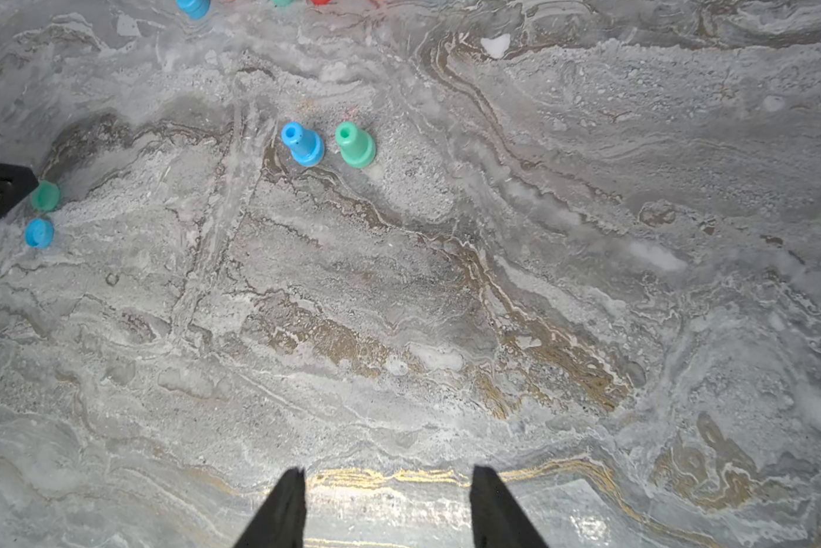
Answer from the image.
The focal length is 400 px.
### Is the gripper located left or right of the green cap near x=356, y=143 in the camera view?
right

### Quick one: is the gripper right or left of the blue cap near x=300, y=138 in the frame?
right

